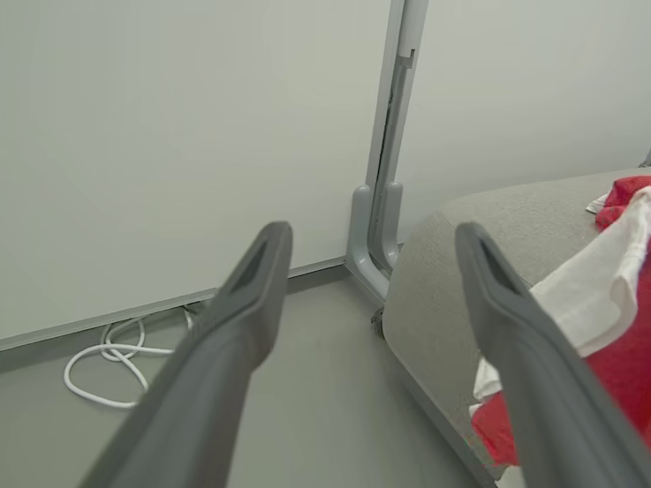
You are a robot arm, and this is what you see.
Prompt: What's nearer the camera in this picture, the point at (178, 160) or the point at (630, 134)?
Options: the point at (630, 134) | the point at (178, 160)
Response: the point at (178, 160)

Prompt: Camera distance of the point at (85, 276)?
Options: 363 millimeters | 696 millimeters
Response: 696 millimeters

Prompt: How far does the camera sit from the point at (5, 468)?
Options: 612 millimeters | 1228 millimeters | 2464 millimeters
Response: 612 millimeters

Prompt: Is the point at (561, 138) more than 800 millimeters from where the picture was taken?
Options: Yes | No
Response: Yes

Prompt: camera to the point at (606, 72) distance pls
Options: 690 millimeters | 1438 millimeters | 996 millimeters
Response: 996 millimeters

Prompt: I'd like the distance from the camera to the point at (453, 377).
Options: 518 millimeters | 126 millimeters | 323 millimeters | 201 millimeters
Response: 518 millimeters

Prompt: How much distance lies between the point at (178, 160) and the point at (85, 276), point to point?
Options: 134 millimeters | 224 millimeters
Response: 224 millimeters

